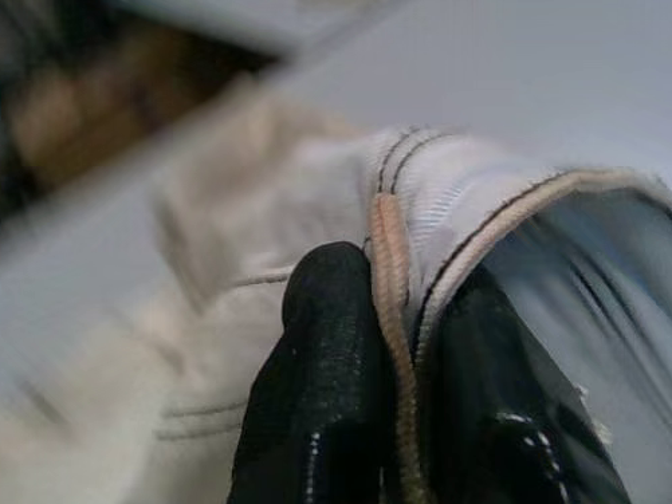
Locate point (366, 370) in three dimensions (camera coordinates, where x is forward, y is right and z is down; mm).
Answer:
(61, 4, 13)

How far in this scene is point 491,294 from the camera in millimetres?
70

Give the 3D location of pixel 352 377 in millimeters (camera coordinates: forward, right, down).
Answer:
(60, 2, 14)

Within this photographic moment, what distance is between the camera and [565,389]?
6.1 centimetres

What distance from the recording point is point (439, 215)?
7.9 cm

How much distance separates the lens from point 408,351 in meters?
0.068

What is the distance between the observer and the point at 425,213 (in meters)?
0.082

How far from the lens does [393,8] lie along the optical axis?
0.499 metres

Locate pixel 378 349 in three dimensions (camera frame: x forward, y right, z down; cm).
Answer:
(6.6, 0.5, 1.2)

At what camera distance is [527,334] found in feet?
0.215

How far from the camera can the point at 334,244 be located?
0.083 meters

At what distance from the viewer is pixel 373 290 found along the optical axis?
0.240ft
